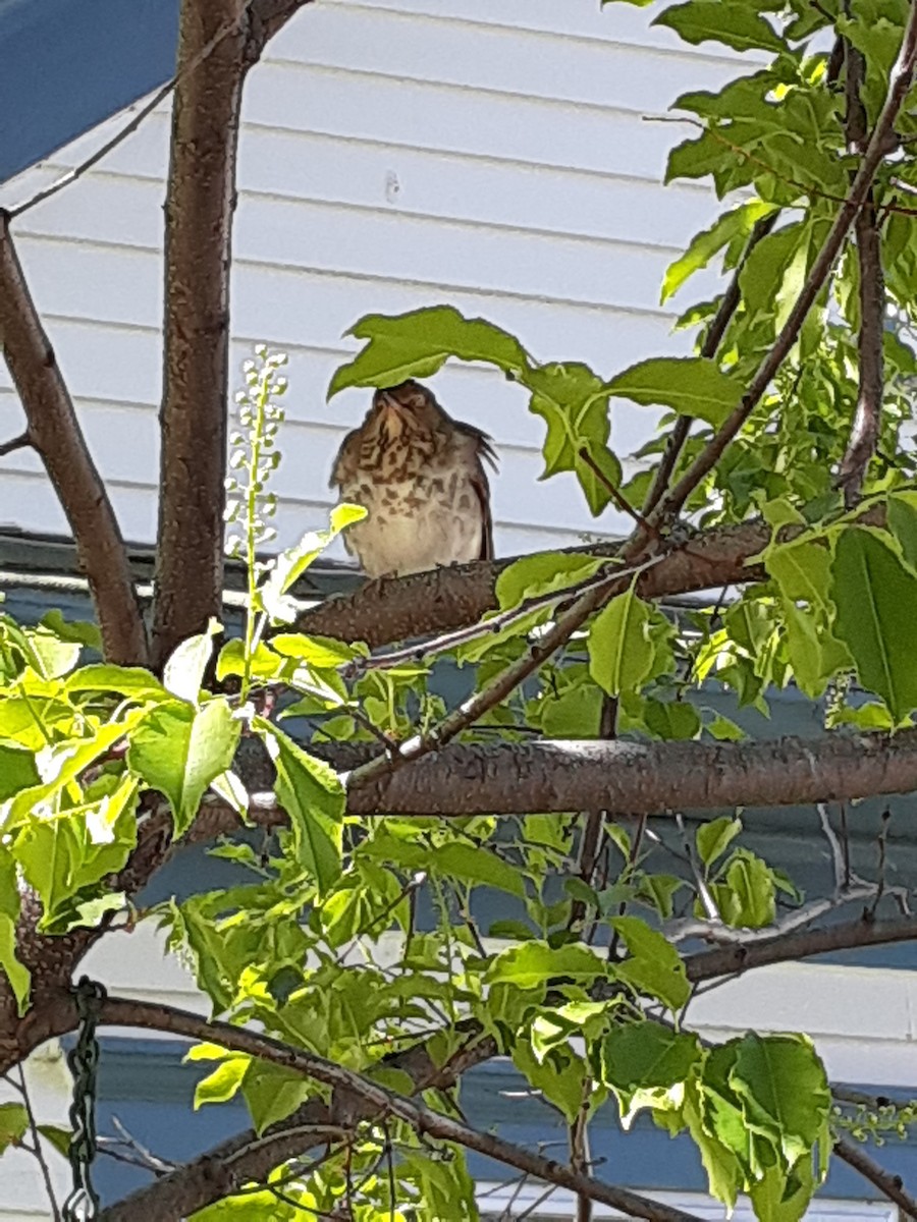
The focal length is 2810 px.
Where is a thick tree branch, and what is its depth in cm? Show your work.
Location: (479, 580)
Edges: (295, 624), (769, 540)
Span in the image = sqrt((769 - 295)**2 + (624 - 540)**2) = 481 px
Physical span ~ 24.6 cm
Distance from the camera = focal length * physical span / span in the image = 2810 * 24.6 / 481 = 143.7 cm
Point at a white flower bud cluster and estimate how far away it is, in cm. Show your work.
Location: (256, 456)
Edges: (249, 561), (265, 346)
Span in the image = sqrt((265 - 249)**2 + (561 - 346)**2) = 216 px
Physical span ~ 8.4 cm
Distance from the camera = focal length * physical span / span in the image = 2810 * 8.4 / 216 = 109.3 cm
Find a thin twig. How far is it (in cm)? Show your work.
Location: (869, 300)
Edges: (848, 0), (858, 499)
Span in the image = sqrt((858 - 848)**2 + (499 - 0)**2) = 499 px
Physical span ~ 24.4 cm
Distance from the camera = focal length * physical span / span in the image = 2810 * 24.4 / 499 = 137.4 cm
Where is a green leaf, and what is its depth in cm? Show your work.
Location: (423, 347)
Edges: (335, 372), (514, 337)
Span in the image = sqrt((514 - 335)**2 + (372 - 337)**2) = 182 px
Physical span ~ 6.8 cm
Distance from the camera = focal length * physical span / span in the image = 2810 * 6.8 / 182 = 105.0 cm
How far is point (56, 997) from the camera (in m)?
1.389
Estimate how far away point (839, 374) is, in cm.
163.4
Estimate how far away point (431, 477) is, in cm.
210.3
